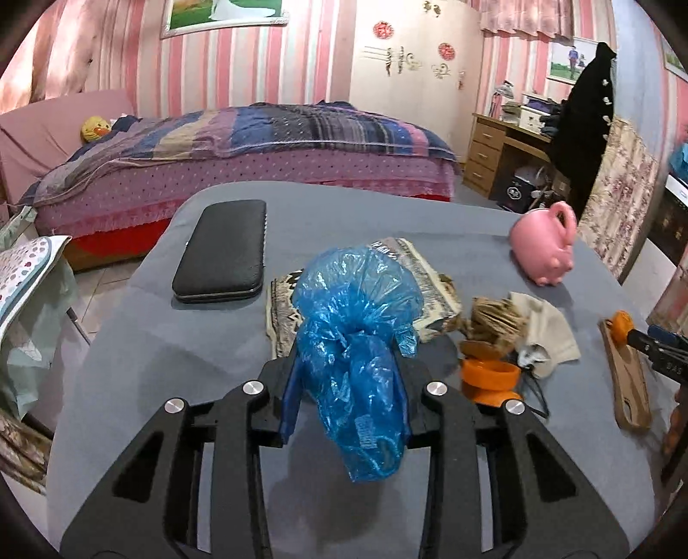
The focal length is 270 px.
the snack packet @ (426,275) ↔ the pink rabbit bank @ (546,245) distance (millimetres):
180
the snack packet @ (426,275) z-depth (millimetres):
175
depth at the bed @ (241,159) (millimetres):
857
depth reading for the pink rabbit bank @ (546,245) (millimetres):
230
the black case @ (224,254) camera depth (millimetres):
222
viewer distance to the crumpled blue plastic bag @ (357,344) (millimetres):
91
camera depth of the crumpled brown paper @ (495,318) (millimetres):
153
